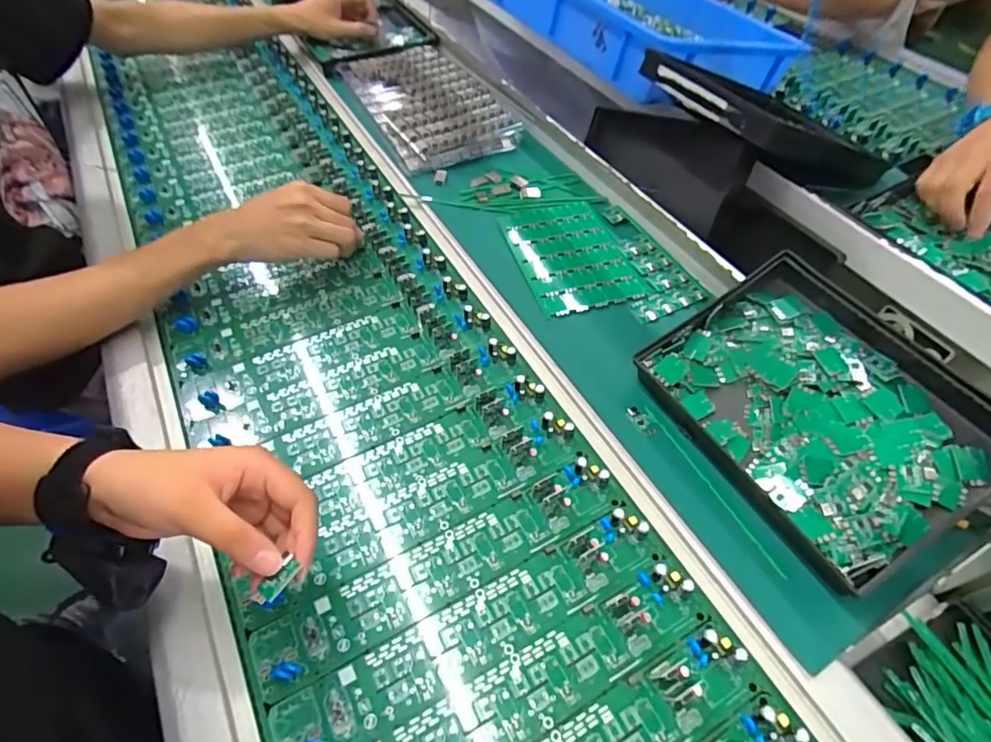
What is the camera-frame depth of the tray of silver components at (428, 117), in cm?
76.9
